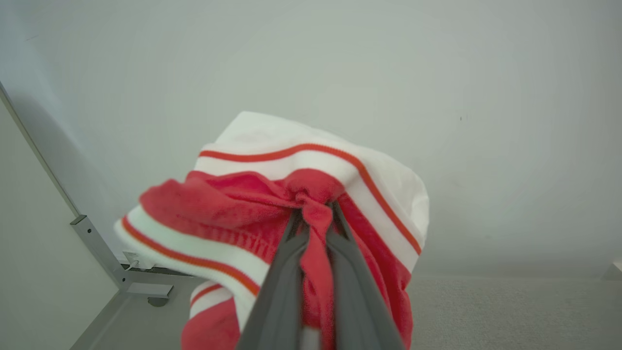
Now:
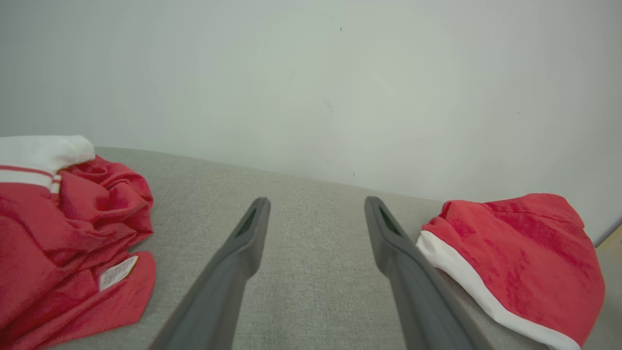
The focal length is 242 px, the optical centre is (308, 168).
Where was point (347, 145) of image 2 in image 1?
[505, 224]
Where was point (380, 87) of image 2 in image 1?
[545, 165]
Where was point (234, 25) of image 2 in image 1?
[381, 139]
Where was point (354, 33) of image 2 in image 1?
[510, 121]
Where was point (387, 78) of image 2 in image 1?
[554, 156]
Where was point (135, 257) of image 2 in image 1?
out of view
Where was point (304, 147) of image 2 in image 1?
[455, 230]
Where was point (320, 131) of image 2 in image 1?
[473, 214]
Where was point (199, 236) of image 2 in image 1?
out of view
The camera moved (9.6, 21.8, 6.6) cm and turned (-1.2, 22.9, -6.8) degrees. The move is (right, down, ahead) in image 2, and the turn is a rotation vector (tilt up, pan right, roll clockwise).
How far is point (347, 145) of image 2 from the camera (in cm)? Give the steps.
Same point in image 1: (505, 224)
Lens distortion: too large to triangulate
Depth ~ 62.3 cm
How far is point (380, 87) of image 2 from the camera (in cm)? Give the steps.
Same point in image 1: (545, 165)
Lens distortion: too large to triangulate
Depth ~ 56.2 cm
